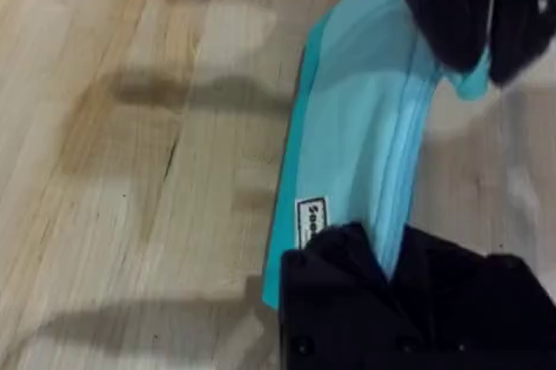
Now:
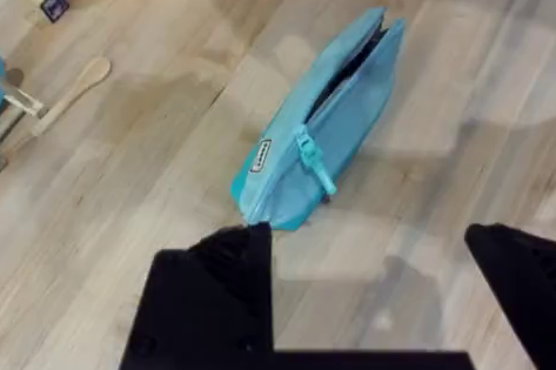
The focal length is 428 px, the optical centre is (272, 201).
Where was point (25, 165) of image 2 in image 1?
out of view
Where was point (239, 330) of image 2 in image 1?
on the gripper
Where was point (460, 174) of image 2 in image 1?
[537, 159]
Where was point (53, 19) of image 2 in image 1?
out of view
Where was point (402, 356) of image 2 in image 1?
on the gripper
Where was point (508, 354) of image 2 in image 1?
out of view
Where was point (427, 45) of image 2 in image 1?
hidden
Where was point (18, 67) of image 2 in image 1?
out of view
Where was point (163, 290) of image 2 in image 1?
on the gripper
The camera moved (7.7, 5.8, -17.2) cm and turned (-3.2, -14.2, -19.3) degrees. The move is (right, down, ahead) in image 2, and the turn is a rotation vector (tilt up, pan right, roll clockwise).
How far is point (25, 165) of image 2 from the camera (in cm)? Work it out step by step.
In image 1: out of view, so can't triangulate
Depth by eye ~ 43.9 cm
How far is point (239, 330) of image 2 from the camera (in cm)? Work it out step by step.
In image 1: it moves with the camera, so can't triangulate
Depth by eye ~ 10.8 cm
